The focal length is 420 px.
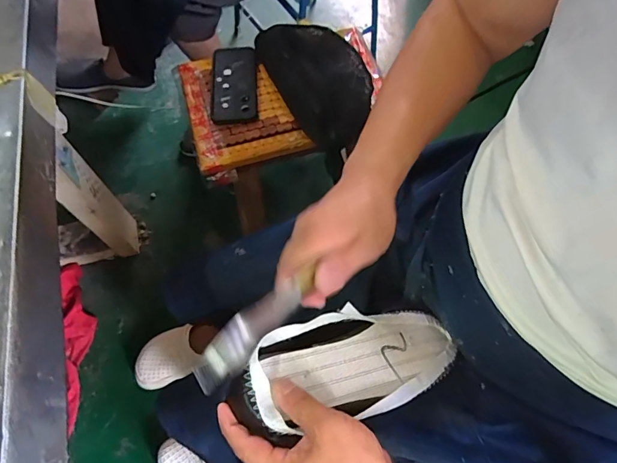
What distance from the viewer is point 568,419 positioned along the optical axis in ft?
1.17

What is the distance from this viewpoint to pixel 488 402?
40.3cm

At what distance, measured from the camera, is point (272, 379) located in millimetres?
359

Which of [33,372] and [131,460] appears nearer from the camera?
[33,372]

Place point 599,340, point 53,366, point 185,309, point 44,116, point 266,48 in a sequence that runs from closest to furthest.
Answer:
1. point 599,340
2. point 53,366
3. point 44,116
4. point 185,309
5. point 266,48

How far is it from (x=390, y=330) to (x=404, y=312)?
4.0 cm

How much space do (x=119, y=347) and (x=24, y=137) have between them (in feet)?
2.44

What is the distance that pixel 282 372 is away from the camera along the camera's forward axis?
1.209 feet

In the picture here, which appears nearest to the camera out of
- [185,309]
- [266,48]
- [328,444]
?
[328,444]

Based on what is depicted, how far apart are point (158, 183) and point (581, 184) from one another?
1.13 metres

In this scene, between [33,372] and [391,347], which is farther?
[391,347]

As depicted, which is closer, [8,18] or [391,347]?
[391,347]

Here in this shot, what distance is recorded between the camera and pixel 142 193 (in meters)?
1.21

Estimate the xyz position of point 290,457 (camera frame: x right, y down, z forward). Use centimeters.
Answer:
(-1.4, 17.3, 31.9)

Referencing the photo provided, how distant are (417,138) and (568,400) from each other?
257 mm

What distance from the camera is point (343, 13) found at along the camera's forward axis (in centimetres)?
157.6

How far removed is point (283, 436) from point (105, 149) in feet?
3.86

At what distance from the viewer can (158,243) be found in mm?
1129

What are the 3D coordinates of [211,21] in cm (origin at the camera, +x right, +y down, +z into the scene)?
(-22.7, -49.2, 98.1)

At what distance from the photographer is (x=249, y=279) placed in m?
0.53

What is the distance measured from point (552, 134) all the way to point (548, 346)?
0.16 metres

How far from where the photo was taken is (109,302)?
1.05m

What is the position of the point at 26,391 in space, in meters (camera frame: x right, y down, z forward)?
(-0.216, 0.123, 0.320)
